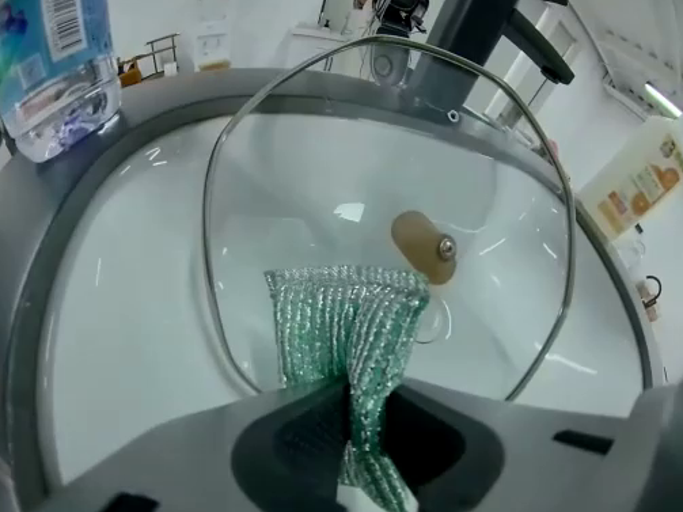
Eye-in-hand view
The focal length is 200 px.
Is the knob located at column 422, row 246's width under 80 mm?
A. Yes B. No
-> A
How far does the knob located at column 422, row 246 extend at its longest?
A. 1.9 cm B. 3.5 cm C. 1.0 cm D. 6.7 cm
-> D
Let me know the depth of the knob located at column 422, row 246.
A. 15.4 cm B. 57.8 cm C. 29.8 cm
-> A
